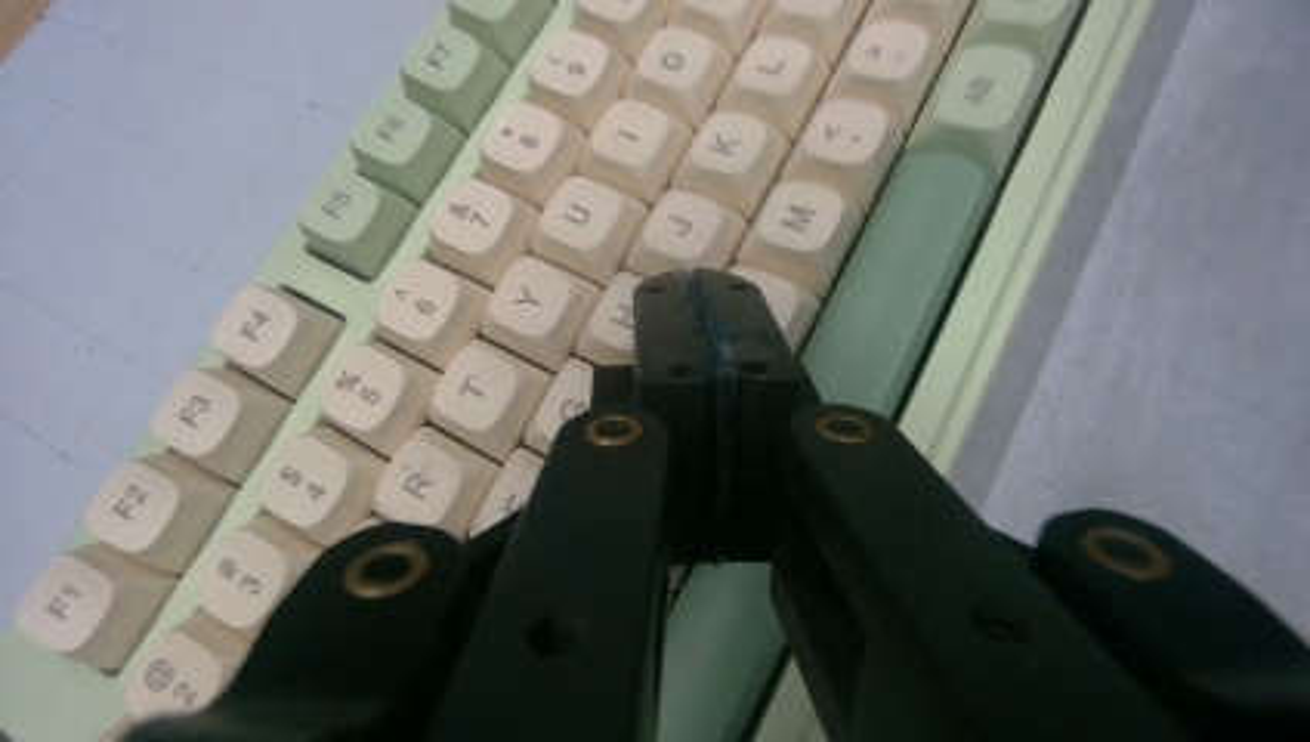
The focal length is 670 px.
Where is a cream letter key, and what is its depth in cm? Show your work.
Position in the image: (532, 310)
Edges: (517, 350), (559, 270)
Size in the image = √((559 - 517)² + (350 - 270)²) = 90 px
Real size ≈ 2.0 cm
Depth = focal length × real size / size in the image = 670 × 2.0 / 90 = 14.9 cm
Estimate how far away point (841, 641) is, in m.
0.074
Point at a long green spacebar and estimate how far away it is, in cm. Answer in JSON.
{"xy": [888, 279], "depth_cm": 13.2}
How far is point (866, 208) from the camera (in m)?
0.144
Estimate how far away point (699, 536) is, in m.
0.091
